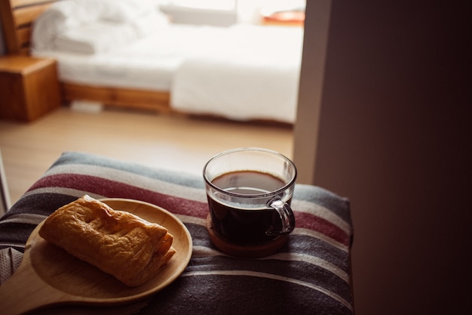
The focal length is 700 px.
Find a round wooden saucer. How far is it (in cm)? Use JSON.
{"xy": [244, 248], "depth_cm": 66.1}
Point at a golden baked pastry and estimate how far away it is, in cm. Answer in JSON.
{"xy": [110, 239], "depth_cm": 62.1}
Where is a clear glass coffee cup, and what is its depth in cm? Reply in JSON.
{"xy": [249, 200], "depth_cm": 65.0}
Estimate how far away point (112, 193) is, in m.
0.737
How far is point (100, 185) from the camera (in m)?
0.744
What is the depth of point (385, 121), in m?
0.992
